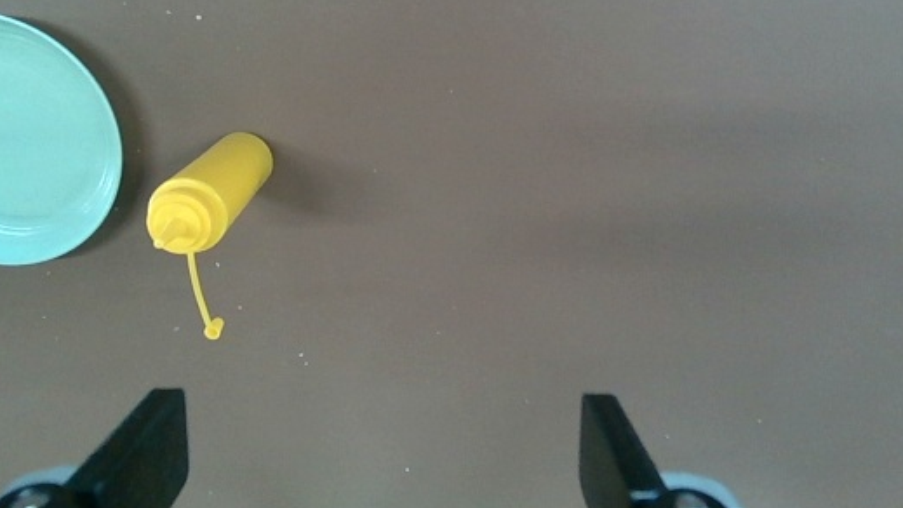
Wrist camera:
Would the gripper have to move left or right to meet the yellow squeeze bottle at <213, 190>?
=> Left.
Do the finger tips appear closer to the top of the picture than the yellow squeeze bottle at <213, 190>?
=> No.
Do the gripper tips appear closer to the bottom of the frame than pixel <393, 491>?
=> No.
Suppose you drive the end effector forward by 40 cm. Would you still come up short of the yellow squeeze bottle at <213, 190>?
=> No.
